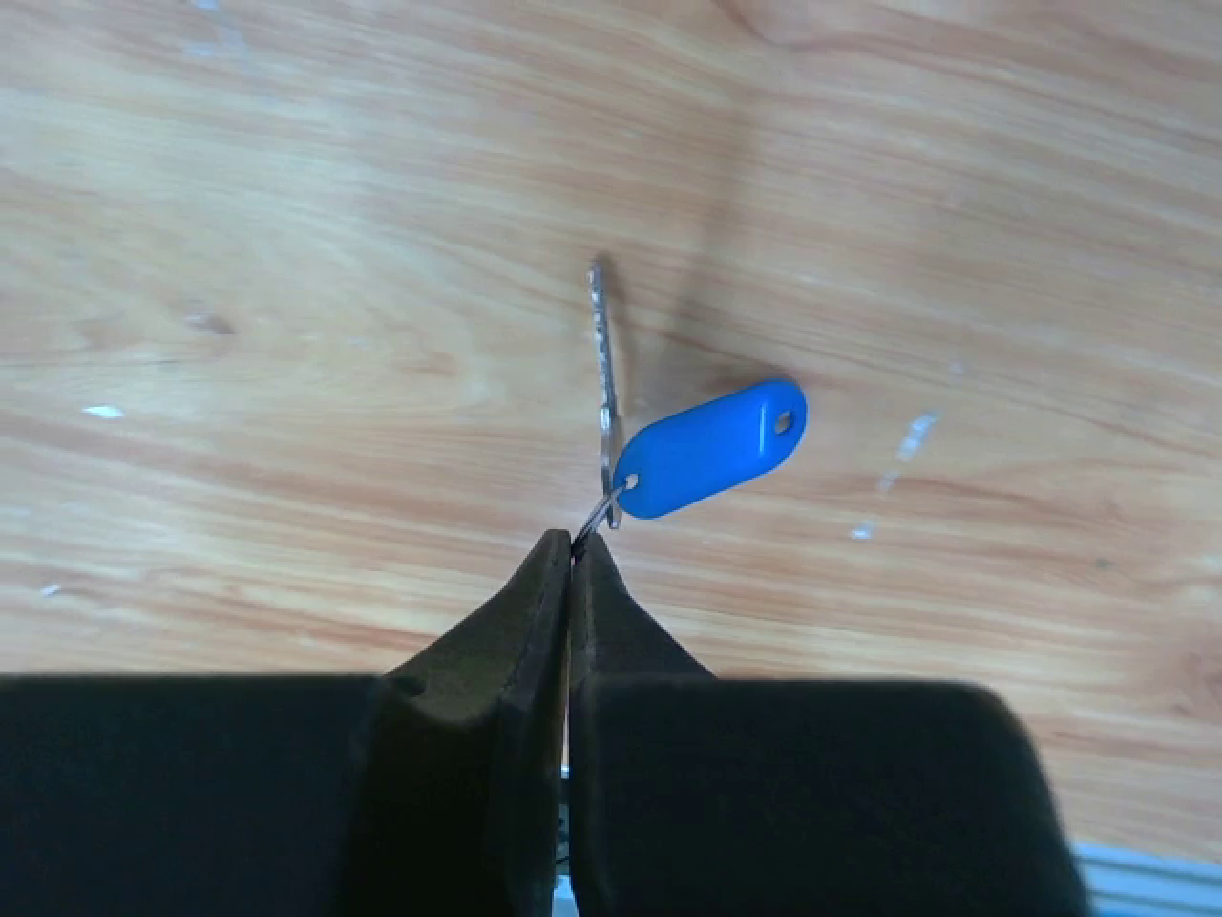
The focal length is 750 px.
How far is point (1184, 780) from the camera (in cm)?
26.3
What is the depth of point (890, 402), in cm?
16.3
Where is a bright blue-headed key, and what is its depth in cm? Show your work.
Pixel: (697, 453)
Edge pixels: (695, 410), (726, 488)
Size in the image = sqrt((726 - 695)^2 + (488 - 410)^2) = 84 px
Real size: about 1.8 cm
Distance = focal length * real size / size in the image = 750 * 1.8 / 84 = 16.1 cm
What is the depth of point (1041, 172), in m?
0.129
